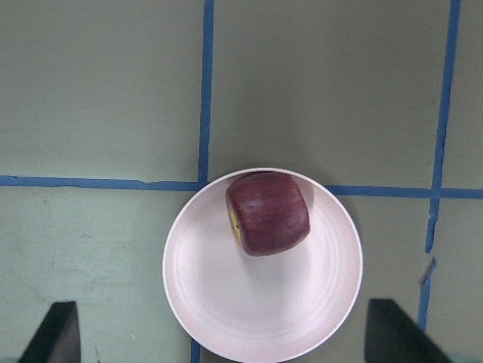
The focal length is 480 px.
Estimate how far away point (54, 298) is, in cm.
50.1
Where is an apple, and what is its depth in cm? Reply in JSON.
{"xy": [266, 203], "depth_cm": 41.7}
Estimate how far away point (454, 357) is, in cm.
51.8
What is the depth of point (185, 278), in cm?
49.2
